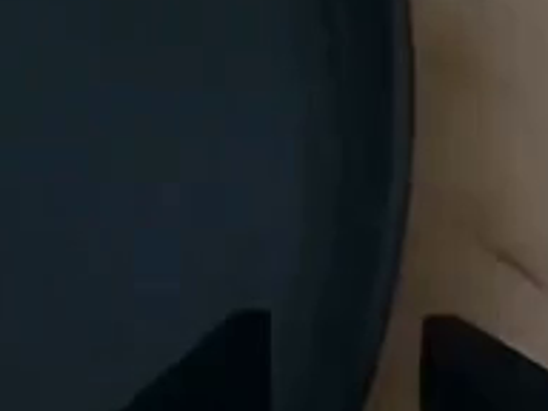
Taking depth into account, the spot at (155, 84) and the spot at (281, 121) are 1.0 inches apart.
From the viewpoint of this photo, the spot at (104, 18) is 6.4 inches away.
Looking through the camera, the spot at (184, 266) is about 5.6 inches away.
Between the spot at (363, 1) and the spot at (155, 84), the one lying at greater depth is the spot at (155, 84).
